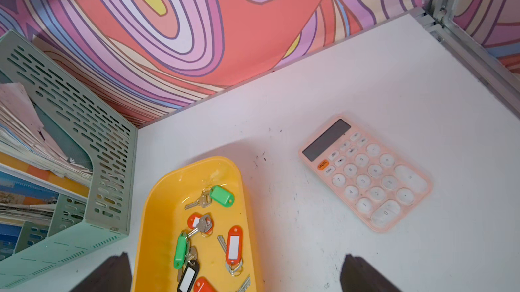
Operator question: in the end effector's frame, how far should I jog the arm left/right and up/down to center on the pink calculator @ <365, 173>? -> Right by 6.4 inches, down by 2.9 inches.
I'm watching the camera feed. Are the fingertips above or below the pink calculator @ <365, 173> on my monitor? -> Below.
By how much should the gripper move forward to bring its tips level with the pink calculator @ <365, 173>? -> 7.2 inches.
